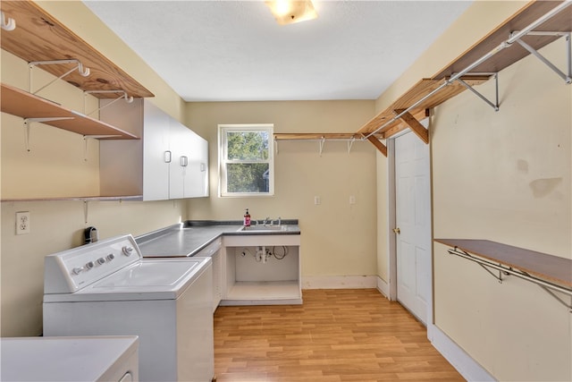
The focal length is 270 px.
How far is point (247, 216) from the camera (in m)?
3.525
